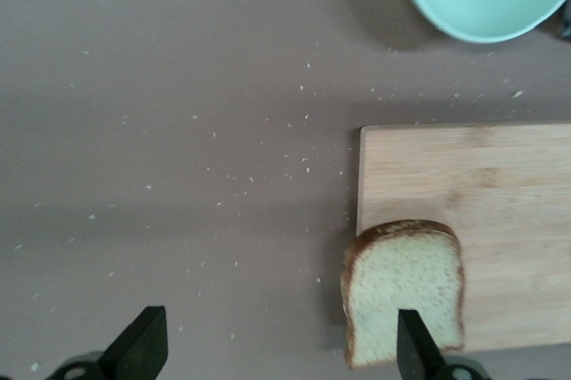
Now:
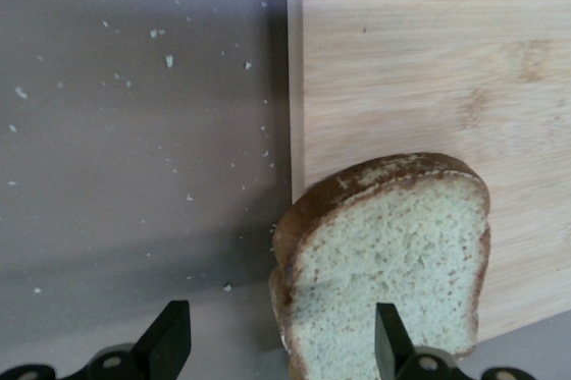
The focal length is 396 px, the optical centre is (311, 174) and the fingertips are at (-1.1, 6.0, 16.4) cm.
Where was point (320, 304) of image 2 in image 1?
[364, 290]
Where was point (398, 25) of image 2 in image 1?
[409, 161]
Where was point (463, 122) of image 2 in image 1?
[447, 206]
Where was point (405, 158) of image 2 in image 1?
[412, 221]
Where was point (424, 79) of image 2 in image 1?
[424, 185]
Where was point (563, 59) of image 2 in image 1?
[508, 177]
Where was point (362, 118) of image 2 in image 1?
[391, 200]
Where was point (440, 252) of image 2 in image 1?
[432, 274]
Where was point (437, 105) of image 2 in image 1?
[432, 197]
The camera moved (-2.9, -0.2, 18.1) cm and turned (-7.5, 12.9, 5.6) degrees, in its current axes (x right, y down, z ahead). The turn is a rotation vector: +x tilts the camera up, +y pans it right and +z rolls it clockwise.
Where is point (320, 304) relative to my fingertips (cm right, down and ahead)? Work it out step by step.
In image 1: (364, 290)
Lens distortion: small
Corrected for the turn = (364, 290) rotated by (7.5, -12.9, -5.6) degrees = (282, 234)
Parallax in y = 234 − 304 = -70 px
Pixels from centre = 234 − 174 = 60 px
Depth = (focal length × move down − pixels from centre × move ahead) / parallax = (396 × (-0.2) − 60 × 18.1) / (-70) = (-79.2 − 1086) / (-70) = -1165.2 / (-70) = 16.6 cm
Right of the camera = (x − centre x) × depth / focal length = (320 − 311) × 16.6 / 396 = 0.4 cm
Down from the camera = (y − centre y) × depth / focal length = (304 − 174) × 16.6 / 396 = 5.4 cm
Offset = (right, down, depth) − fingertips = (0.4, 5.4, 16.6) − (-1.1, 6.0, 16.4) = (1.5, -0.6, 0.2) cm
Would closing now pinch that exact spot? yes
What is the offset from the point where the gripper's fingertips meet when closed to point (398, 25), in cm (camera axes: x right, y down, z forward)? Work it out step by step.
In image 1: (409, 161)
Lens distortion: small
Corrected for the turn = (409, 161) rotated by (7.5, -12.9, -5.6) degrees = (314, 104)
Parallax in x = 314 − 398 = -84 px
Pixels from centre = 314 − 311 = 3 px
Depth = (focal length × move right − pixels from centre × move ahead) / parallax = (396 × (-2.9) − 3 × 18.1) / (-84) = (-1148.4 − 54.3) / (-84) = -1202.7 / (-84) = 14.3 cm
Right of the camera = (x − centre x) × depth / focal length = (398 − 311) × 14.3 / 396 = 3.1 cm
Down from the camera = (y − centre y) × depth / focal length = (25 − 174) × 14.3 / 396 = -5.4 cm
Offset = (right, down, depth) − fingertips = (3.1, -5.4, 14.3) − (-1.1, 6.0, 16.4) = (4.2, -11.4, -2.1) cm
Would closing now pinch that exact spot? no
